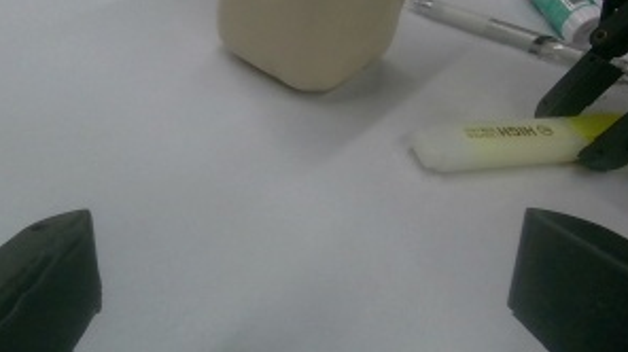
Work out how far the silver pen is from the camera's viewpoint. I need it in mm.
288
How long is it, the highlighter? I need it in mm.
88
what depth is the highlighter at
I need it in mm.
207
